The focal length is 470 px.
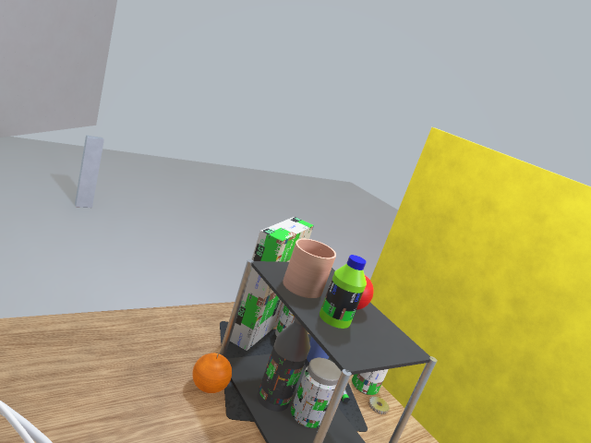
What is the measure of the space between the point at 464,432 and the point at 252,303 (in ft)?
2.380

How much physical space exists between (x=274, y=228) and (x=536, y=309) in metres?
0.675

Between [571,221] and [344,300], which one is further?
[571,221]

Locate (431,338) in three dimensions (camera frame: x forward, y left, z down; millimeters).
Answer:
(1379, -401, 344)

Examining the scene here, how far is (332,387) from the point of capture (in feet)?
2.861

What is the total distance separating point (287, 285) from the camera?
2.850 ft

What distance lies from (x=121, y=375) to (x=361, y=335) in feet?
1.520

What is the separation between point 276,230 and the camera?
40.69 inches

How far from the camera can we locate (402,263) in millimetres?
1477

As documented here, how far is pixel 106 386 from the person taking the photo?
2.799 feet

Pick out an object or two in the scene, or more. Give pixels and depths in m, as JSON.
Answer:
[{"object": "box", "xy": [258, 293], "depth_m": 1.034}, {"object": "mug", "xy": [308, 268], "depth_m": 0.841}, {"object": "bottle", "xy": [284, 367], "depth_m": 0.880}]

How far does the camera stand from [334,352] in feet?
2.370

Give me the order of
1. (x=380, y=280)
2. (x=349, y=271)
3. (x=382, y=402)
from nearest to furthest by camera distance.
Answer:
(x=349, y=271) < (x=382, y=402) < (x=380, y=280)

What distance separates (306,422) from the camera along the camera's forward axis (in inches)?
35.03

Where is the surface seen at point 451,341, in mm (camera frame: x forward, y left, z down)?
(1328, -441, 339)

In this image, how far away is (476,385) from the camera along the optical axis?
4.143 ft

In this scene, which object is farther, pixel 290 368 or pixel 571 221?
pixel 571 221

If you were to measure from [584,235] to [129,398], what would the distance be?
40.42 inches
